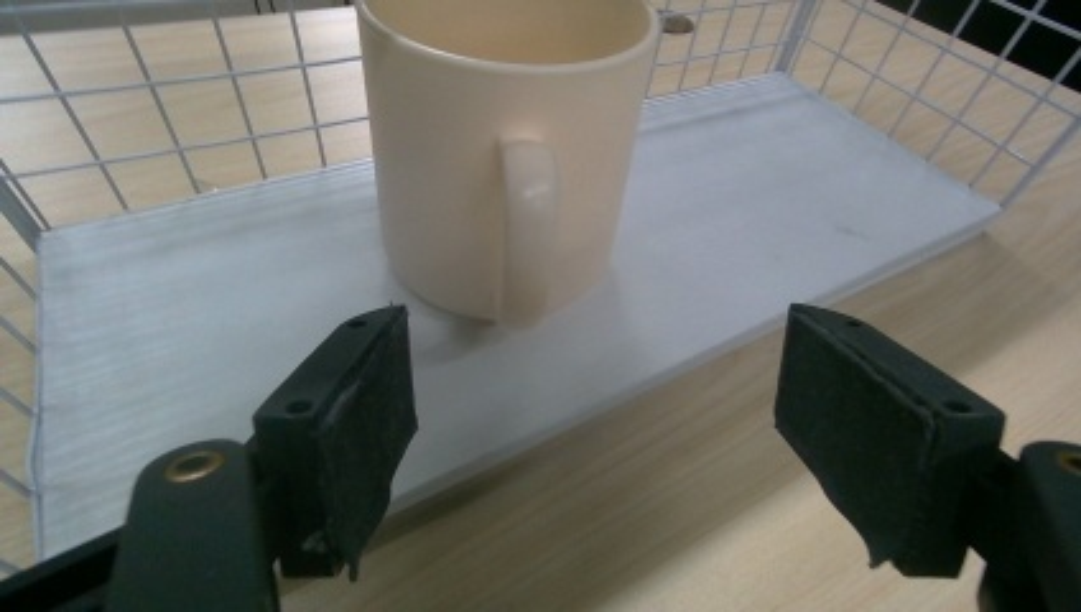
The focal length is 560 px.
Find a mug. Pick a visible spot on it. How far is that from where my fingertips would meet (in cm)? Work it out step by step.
Where the fingertips would meet: at (587, 343), depth ~ 11.4 cm
Mug: at (506, 80), depth ~ 12.6 cm
Forward = object depth - fingertip depth = 12.6 - 11.4 = 1.2 cm
Right of the fingertips ~ -1.8 cm
Down from the fingertips ~ -5.9 cm
Straight-line distance = sqrt(forward**2 + right**2 + down**2) = sqrt(1.2**2 + (-1.8)**2 + (-5.9)**2) = 6.3 cm
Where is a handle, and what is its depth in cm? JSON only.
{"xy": [531, 174], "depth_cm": 12.3}
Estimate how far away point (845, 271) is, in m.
0.229
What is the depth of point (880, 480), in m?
0.075
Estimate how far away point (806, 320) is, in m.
0.093
